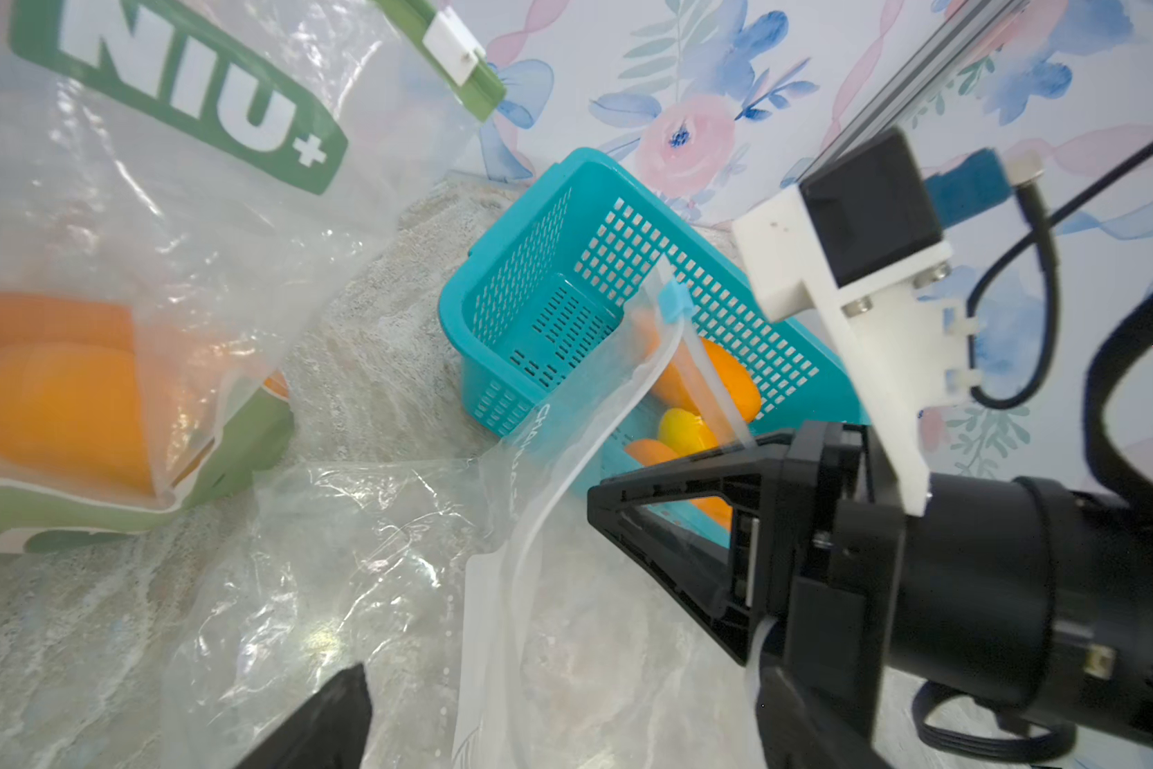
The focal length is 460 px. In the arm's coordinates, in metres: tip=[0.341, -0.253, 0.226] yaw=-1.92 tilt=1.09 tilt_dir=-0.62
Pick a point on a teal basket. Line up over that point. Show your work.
Teal basket: pixel (592, 246)
Going straight down, the gripper lands at: (394, 715)
Error right in the image ~ 0.112 m
Error up in the image ~ 0.374 m
Image right, in the arm's axes = (cos(yaw), sin(yaw)) = (cos(-1.92), sin(-1.92)) = (-0.342, -0.940)
Image up, in the arm's axes = (-sin(yaw), cos(yaw)) = (0.940, -0.342)
Move = error right * image right + error up * image up = 0.112 * (-0.342, -0.940) + 0.374 * (0.940, -0.342) = (0.313, -0.233) m
Goal = tip + move = (0.341, -0.253) + (0.313, -0.233) = (0.654, -0.486) m
Length of the move = sqrt(0.313**2 + (-0.233)**2) = 0.390 m
Lined up already (within 0.02 m)? 0.390 >= 0.02, so no
